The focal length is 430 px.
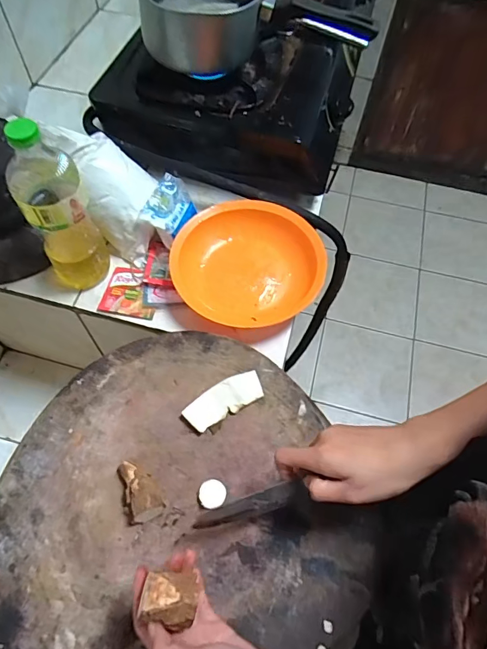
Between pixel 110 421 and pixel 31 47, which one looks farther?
pixel 31 47

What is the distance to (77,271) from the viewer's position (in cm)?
56.6

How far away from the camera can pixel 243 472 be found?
0.45 meters

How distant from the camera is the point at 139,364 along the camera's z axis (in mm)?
492

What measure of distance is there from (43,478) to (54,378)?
41.5 cm

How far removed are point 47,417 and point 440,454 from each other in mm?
385

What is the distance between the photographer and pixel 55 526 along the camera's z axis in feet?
1.37

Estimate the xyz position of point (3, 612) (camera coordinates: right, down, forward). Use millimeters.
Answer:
(-212, 253, 384)

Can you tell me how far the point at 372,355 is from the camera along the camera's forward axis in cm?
139.0

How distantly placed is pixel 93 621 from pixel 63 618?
1.05 inches

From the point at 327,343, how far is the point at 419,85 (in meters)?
0.94

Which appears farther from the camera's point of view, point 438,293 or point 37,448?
point 438,293

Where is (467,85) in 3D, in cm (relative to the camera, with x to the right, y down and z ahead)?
(74.6, -79.8, 143.4)

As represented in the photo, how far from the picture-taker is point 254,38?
0.58 meters

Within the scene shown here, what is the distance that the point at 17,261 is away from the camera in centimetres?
58.9

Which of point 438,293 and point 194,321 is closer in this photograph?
point 194,321

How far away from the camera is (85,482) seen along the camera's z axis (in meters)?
0.44

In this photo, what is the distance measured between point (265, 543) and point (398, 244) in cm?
141.3

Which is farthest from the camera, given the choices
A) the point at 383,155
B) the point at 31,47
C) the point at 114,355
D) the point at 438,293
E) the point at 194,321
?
the point at 383,155

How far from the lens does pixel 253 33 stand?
0.57 metres

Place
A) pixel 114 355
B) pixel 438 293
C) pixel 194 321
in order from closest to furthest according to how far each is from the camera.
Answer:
pixel 114 355 < pixel 194 321 < pixel 438 293

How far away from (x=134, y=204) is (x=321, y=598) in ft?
1.63

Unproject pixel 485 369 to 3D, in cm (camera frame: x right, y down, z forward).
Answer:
(74.4, 13.6, 136.0)
